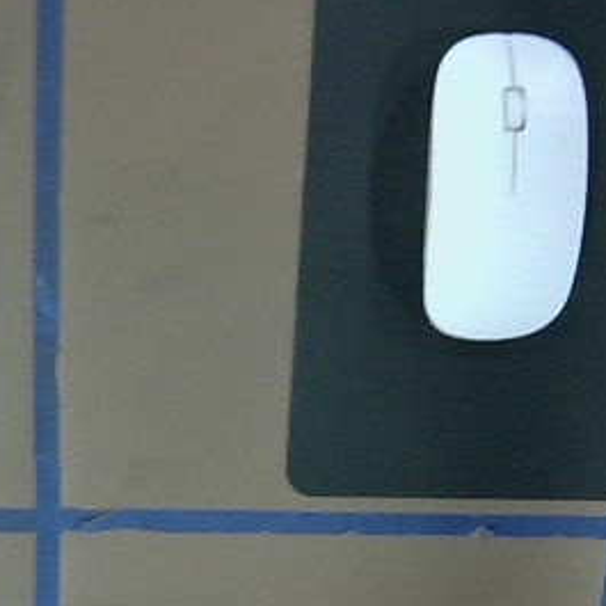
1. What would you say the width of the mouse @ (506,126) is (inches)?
approximately 2.3 inches
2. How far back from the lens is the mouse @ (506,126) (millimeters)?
approximately 372 millimeters
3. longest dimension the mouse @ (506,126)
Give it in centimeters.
approximately 11.0 centimeters
